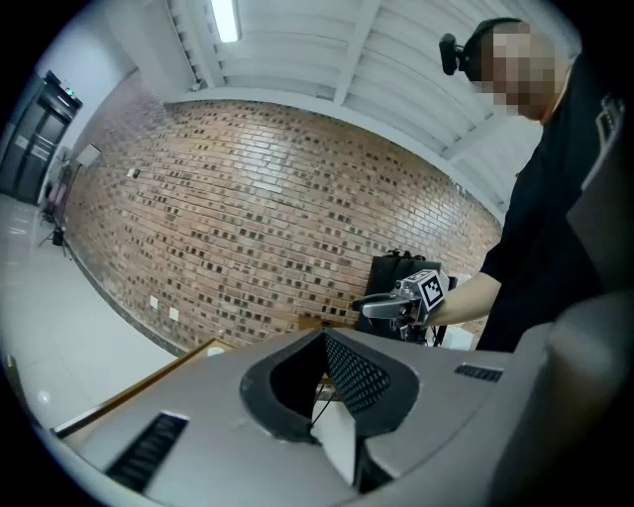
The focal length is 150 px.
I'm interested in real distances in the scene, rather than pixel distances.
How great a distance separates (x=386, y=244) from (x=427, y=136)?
64.16 inches

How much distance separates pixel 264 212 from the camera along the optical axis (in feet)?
3.401

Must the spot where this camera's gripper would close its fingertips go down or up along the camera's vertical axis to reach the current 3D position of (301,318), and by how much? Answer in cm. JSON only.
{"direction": "down", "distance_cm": 40.4}

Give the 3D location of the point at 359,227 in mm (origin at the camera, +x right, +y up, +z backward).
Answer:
(314, 190, -1135)

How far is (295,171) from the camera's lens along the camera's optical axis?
1.090 meters

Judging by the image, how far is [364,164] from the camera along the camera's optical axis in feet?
3.880

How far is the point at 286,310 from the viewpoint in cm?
101.4

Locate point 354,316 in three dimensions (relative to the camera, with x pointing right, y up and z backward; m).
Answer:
(0.272, -0.503, -1.082)

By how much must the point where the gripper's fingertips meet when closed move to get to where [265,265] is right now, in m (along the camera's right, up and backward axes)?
(-0.381, -0.049, -0.905)

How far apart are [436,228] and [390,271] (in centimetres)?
104.0

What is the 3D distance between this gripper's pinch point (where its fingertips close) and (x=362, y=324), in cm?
77.0

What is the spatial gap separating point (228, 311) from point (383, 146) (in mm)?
2005

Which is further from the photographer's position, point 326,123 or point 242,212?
point 326,123

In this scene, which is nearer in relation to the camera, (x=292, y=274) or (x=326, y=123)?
(x=292, y=274)

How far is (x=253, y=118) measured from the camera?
1.064 m

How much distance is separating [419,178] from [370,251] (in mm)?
980

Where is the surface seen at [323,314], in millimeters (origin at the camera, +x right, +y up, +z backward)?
(34, -466, -1050)

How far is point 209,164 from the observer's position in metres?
0.986

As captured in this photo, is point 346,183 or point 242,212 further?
point 346,183

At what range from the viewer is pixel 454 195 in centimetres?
135.1

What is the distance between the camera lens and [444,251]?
1259mm

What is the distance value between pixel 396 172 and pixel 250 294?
1640mm

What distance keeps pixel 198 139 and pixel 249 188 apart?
0.837 m

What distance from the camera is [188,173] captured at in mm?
951

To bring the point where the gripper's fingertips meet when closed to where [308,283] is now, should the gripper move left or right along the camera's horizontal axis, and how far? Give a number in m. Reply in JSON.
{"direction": "left", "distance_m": 0.082}
